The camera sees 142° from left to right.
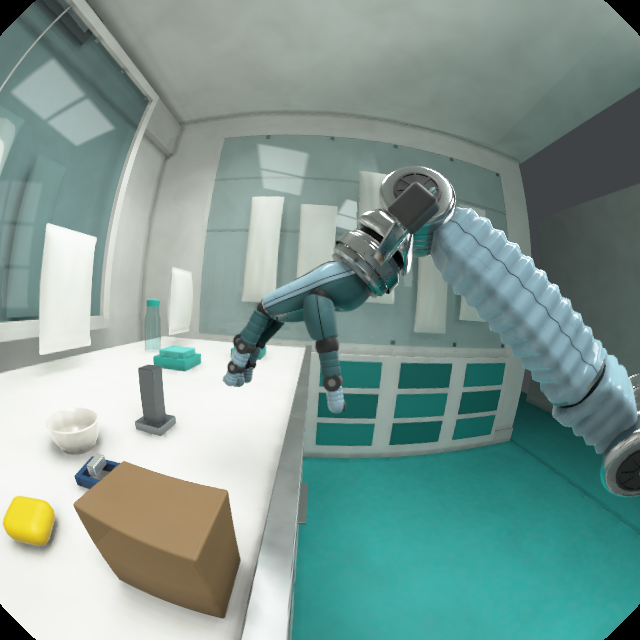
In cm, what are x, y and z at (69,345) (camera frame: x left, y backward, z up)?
(73.6, -50.0, -7.5)

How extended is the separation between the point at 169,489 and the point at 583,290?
3.48 meters

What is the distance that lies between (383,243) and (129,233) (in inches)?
74.31

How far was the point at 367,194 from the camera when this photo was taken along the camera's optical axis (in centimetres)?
151.6

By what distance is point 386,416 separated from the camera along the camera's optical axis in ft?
5.42

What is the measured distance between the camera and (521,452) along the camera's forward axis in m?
1.48

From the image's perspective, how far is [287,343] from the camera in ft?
5.40

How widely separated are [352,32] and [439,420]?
257.3cm

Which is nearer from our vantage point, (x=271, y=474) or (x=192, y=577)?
(x=192, y=577)

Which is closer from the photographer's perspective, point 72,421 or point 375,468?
point 72,421

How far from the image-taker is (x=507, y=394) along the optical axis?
1.70m

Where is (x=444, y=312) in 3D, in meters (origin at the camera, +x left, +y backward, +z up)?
(-0.825, -1.573, 0.050)

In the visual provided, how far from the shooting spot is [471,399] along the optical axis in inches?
65.15

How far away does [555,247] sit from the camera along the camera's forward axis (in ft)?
7.18

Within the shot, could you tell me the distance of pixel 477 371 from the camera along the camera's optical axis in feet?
5.39

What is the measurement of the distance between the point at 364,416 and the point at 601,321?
8.847ft

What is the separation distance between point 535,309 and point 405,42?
1.69 metres

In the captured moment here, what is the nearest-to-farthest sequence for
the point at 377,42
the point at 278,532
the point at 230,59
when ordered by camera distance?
the point at 278,532
the point at 377,42
the point at 230,59

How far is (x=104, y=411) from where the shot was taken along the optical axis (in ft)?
1.12

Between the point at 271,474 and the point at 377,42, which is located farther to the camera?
the point at 377,42

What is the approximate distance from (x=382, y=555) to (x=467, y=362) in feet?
4.54

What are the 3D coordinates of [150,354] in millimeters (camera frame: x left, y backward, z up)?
(645, -830, -131)

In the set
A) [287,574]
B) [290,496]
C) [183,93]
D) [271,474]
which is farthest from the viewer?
[183,93]
